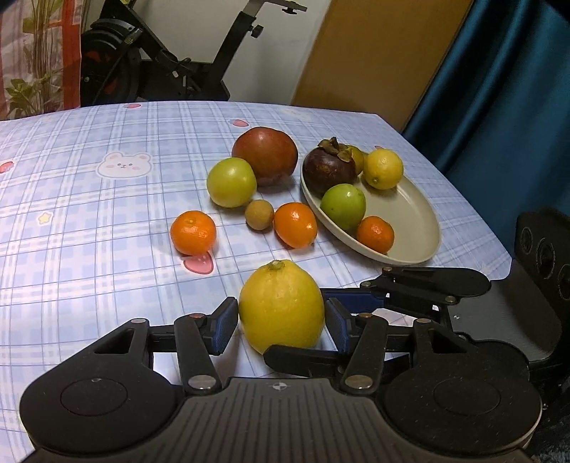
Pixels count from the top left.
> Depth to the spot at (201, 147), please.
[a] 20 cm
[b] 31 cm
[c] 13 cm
[b]
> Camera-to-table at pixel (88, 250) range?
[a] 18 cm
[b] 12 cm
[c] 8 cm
[a]
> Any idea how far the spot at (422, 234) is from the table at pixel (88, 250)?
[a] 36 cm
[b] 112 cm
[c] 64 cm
[a]
